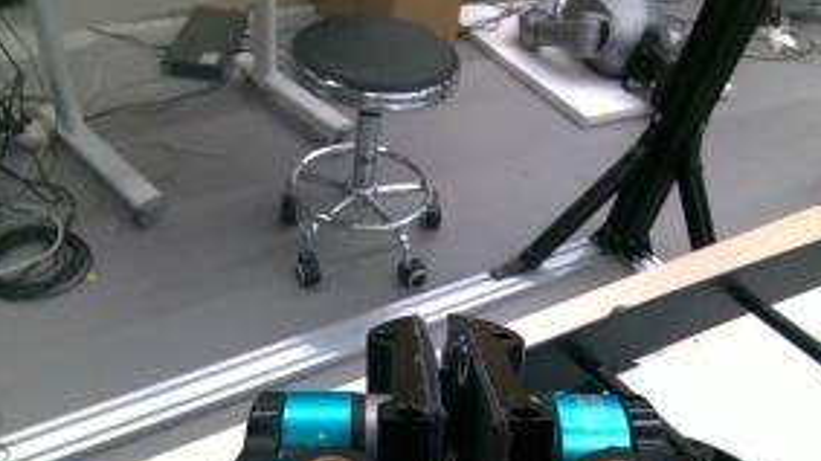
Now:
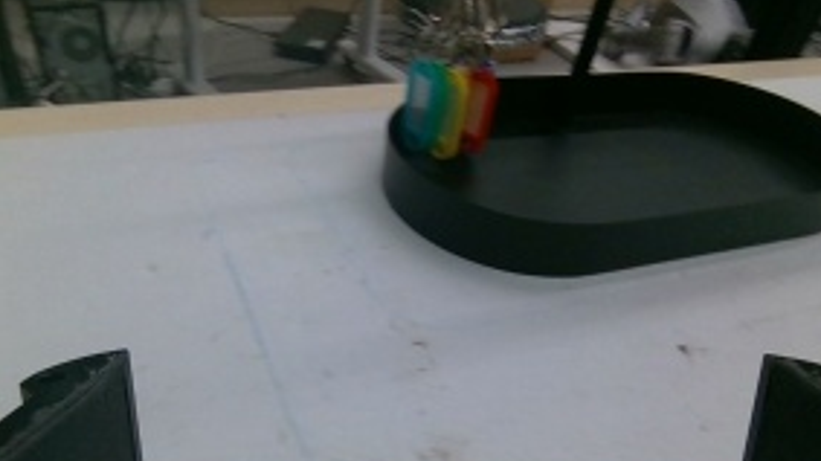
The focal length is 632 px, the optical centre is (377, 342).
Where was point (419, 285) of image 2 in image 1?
out of view
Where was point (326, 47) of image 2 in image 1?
[221, 62]
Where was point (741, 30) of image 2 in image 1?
[659, 20]
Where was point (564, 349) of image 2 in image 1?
out of view
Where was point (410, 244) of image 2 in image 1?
out of view
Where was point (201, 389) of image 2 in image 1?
out of view
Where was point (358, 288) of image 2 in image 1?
out of view
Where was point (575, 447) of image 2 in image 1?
out of view
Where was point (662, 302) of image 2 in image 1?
out of view
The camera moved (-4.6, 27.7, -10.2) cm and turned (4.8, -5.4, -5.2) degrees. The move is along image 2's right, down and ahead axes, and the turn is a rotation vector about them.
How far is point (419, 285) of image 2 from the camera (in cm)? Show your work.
In image 1: out of view, so can't triangulate
Estimated depth ~ 28.1 cm
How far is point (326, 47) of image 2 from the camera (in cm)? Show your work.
In image 1: (221, 62)
Lens distortion: small
Without the rotation = (221, 62) rotated by (-4.8, 5.4, 5.2) degrees = (309, 118)
Shift in y = 118 - 47 = 71 px
Pixels from centre = 118 - 342 = -224 px
Depth = (focal length * move down - pixels from centre * move ahead) / shift = (632 * 27.7 - (-224) * (-10.2)) / 71 = (17506.4 - 2284.8) / 71 = 15221.6 / 71 = 214.4 cm
